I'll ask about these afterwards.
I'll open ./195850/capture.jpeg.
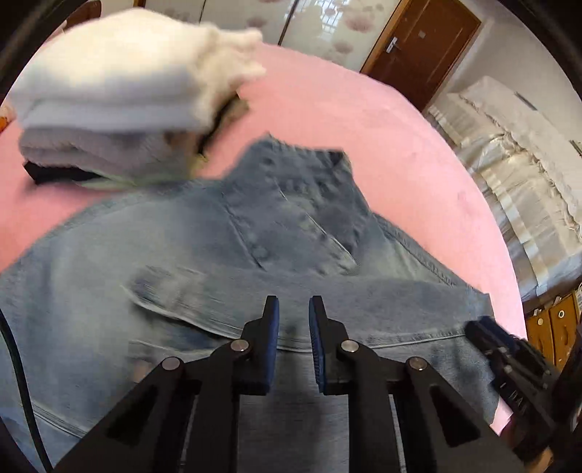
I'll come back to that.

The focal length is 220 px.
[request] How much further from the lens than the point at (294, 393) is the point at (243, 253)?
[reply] Close to 4.1 cm.
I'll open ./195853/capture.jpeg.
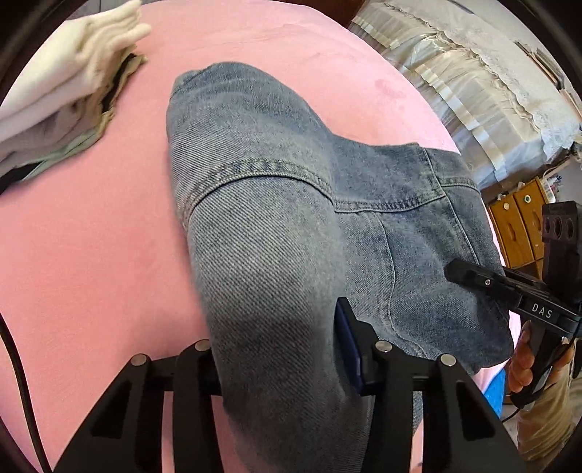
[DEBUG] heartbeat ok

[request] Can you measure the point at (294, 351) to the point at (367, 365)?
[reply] Straight line: 2.6 cm.
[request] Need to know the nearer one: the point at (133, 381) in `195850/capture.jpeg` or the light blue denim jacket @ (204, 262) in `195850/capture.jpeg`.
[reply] The point at (133, 381) in `195850/capture.jpeg`, I think.
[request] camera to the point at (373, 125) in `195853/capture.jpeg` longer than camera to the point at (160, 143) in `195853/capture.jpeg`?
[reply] yes
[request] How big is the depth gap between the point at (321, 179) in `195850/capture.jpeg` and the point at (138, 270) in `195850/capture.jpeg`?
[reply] The gap is 8.9 cm.
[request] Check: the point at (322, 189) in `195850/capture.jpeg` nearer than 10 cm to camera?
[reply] no
